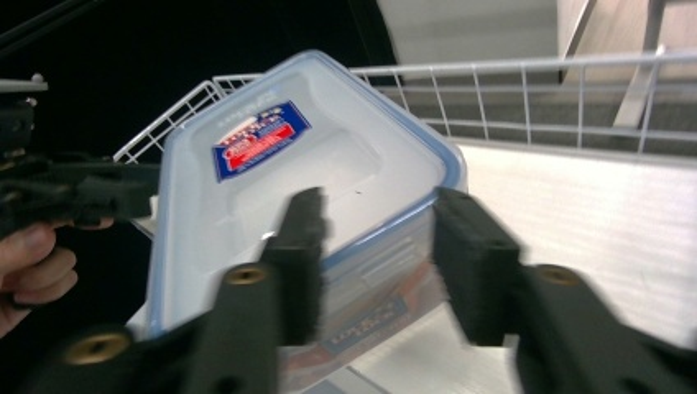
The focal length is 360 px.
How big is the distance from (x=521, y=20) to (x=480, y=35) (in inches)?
6.94

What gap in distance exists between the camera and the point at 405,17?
5.486 feet

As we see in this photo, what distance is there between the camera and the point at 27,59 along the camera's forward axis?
86.5 cm

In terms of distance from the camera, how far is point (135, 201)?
0.22m

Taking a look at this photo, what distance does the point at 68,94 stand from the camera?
93.7 centimetres

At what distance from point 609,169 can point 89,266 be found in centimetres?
124.0

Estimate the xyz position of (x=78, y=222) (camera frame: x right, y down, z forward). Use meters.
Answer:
(-0.171, 0.016, 0.225)

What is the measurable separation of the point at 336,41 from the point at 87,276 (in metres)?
1.10

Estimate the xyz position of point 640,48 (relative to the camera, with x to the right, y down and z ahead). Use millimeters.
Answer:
(1203, -611, 1460)

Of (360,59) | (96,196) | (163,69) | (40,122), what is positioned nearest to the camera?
(96,196)

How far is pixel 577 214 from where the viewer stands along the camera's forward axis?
164 mm

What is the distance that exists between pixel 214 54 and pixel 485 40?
3.750 ft

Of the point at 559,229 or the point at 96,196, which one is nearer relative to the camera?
the point at 559,229

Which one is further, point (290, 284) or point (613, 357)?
point (290, 284)

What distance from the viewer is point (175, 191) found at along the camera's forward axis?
0.22 metres

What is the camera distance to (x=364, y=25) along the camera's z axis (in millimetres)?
1249

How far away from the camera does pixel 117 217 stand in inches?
8.71
